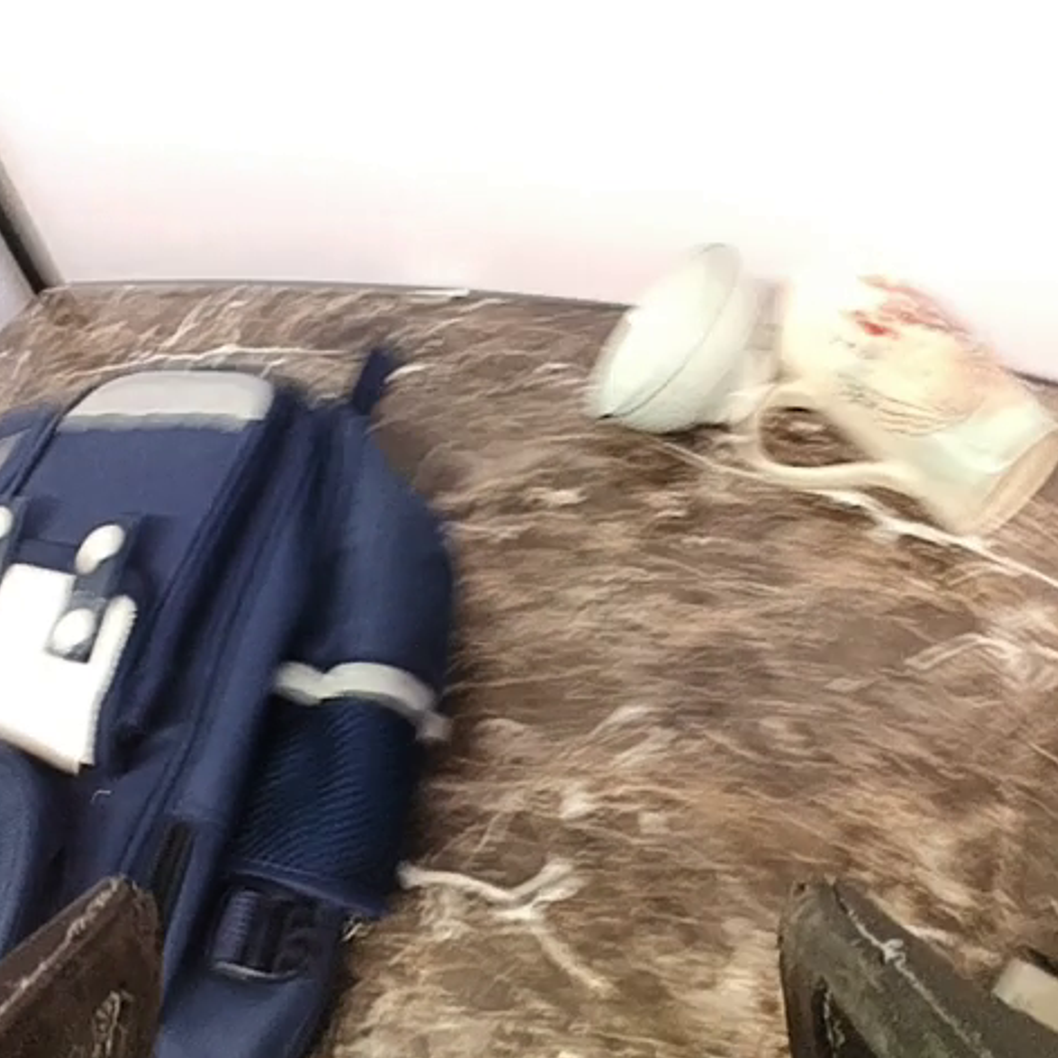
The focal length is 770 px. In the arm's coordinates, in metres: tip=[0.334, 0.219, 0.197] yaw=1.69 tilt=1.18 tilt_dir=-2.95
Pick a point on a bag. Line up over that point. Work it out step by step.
Bag: at (140, 641)
Going straight down, the gripper lands at: (566, 1035)
Gap right in the picture ~ -0.130 m
Gap up in the picture ~ 0.116 m
Picture right, in the arm's axes = (cos(yaw), sin(yaw)) = (cos(1.69), sin(1.69)) = (-0.119, 0.993)
Picture up, in the arm's axes = (-sin(yaw), cos(yaw)) = (-0.993, -0.119)
Move = gap right * picture right + gap up * picture up = -0.130 * (-0.119, 0.993) + 0.116 * (-0.993, -0.119) = (-0.100, -0.143) m
Goal = tip + move = (0.334, 0.219) + (-0.100, -0.143) = (0.234, 0.076) m
Distance to move = sqrt((-0.100)**2 + (-0.143)**2) = 0.174 m
Already lined up (within 0.02 m)? 0.174 >= 0.02, so no
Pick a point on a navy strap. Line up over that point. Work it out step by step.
Navy strap: at (380, 360)
Going straight down, the gripper lands at: (566, 1035)
Gap right in the picture ~ -0.090 m
Gap up in the picture ~ 0.394 m
Picture right, in the arm's axes = (cos(yaw), sin(yaw)) = (cos(1.69), sin(1.69)) = (-0.119, 0.993)
Picture up, in the arm's axes = (-sin(yaw), cos(yaw)) = (-0.993, -0.119)
Move = gap right * picture right + gap up * picture up = -0.090 * (-0.119, 0.993) + 0.394 * (-0.993, -0.119) = (-0.381, -0.136) m
Goal = tip + move = (0.334, 0.219) + (-0.381, -0.136) = (-0.047, 0.083) m
Distance to move = sqrt((-0.381)**2 + (-0.136)**2) = 0.405 m
Already lined up (within 0.02 m)? 0.405 >= 0.02, so no
